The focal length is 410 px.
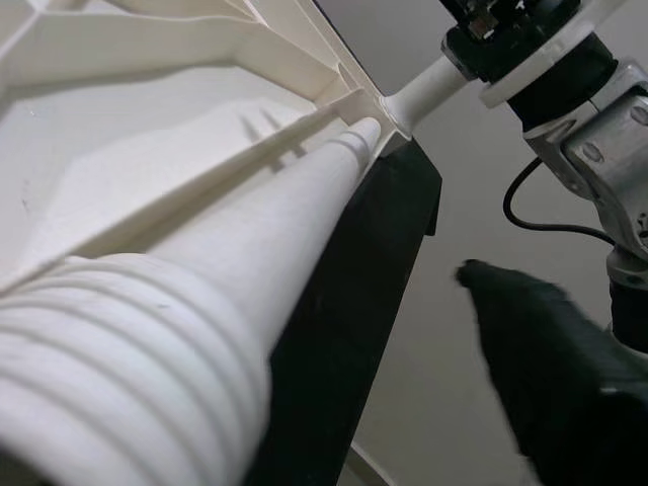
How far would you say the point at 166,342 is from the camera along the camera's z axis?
0.062 m

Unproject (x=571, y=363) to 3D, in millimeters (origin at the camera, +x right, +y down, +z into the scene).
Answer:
(39, 19, 65)

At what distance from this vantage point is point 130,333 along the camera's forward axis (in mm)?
61

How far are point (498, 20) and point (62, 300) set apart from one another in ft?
0.645

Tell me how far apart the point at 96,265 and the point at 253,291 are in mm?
30

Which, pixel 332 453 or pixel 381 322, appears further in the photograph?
pixel 381 322

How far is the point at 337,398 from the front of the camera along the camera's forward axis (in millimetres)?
195

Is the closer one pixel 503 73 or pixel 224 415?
pixel 224 415

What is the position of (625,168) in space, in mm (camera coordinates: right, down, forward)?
(143, -36, 194)

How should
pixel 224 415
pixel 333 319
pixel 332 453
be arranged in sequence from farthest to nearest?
pixel 333 319
pixel 332 453
pixel 224 415

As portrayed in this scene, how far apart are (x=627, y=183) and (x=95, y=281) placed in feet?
0.741

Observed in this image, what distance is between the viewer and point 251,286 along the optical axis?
89 millimetres

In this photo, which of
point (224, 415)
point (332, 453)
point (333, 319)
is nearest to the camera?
point (224, 415)

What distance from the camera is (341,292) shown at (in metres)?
0.240

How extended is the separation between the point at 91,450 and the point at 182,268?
35 millimetres

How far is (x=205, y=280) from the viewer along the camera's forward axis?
0.078 metres

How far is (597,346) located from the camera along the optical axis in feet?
0.213

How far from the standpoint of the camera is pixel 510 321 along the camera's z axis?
0.080 m

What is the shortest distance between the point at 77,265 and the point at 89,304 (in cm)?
1.5

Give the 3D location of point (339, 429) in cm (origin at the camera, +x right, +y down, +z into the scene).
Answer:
(0.7, 8.4, 18.5)

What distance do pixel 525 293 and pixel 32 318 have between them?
8.6cm

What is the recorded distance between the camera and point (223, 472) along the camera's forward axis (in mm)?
65
